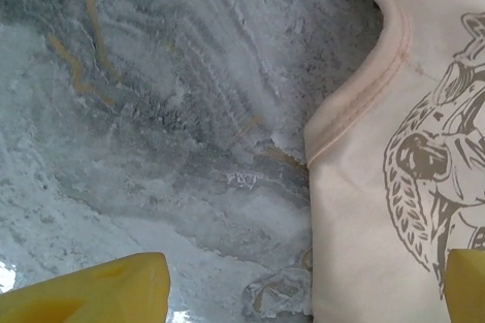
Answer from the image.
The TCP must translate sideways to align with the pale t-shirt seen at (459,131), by 6.5 centimetres to the right.
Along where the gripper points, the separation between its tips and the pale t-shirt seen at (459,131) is 8.3 centimetres.
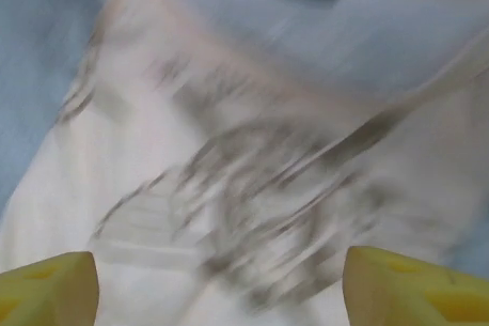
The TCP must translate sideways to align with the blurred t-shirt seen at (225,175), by 0.3 centimetres to the right.
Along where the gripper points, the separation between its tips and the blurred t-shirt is 8.9 centimetres.
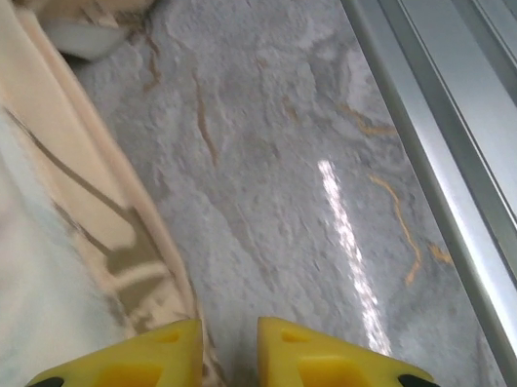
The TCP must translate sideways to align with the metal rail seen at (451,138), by 7.6 centimetres to the right.
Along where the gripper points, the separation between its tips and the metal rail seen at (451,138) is 5.7 centimetres.
